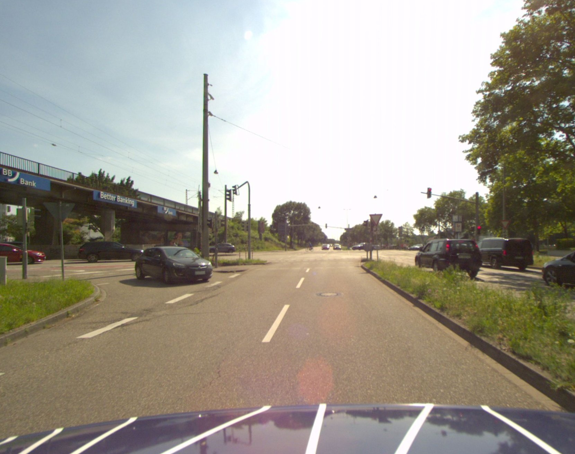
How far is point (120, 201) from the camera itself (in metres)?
34.9

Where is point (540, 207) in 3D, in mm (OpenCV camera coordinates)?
(33891, -2578, 38731)

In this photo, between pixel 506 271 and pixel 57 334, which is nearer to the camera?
pixel 57 334

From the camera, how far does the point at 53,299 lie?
27.9 feet

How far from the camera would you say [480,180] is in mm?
19625

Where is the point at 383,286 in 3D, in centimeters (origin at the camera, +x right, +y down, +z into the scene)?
(344, 214, 1077)

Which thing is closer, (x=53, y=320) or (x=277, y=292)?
(x=53, y=320)

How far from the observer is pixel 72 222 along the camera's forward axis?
54.0m

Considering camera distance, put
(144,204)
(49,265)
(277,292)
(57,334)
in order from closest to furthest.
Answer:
(57,334)
(277,292)
(49,265)
(144,204)

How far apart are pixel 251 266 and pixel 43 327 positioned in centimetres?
1564

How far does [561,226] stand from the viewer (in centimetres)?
5474

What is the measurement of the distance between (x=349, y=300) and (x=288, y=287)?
3887mm

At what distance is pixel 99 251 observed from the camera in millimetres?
25811

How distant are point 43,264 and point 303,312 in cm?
2517

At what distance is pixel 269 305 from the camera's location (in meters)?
8.58

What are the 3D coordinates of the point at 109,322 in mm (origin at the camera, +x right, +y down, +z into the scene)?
(-3901, 2161, 7416)

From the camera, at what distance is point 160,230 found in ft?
174

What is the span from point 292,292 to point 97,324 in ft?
17.9

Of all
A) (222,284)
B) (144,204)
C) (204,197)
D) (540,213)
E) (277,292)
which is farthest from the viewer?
(540,213)

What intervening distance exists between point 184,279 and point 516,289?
11805 millimetres

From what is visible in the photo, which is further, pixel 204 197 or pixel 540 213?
pixel 540 213

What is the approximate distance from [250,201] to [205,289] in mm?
13019

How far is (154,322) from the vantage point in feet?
23.6
